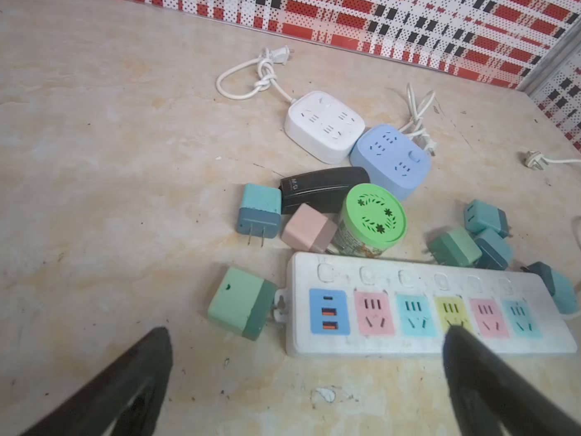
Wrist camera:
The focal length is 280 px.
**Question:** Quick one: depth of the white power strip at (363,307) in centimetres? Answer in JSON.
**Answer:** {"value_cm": 24.6}

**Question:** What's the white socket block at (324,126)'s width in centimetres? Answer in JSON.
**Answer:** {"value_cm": 9.8}

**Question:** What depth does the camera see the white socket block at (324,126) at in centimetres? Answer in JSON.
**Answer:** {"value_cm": 37.8}

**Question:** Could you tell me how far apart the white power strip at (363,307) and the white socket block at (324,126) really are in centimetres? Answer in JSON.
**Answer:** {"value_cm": 22.0}

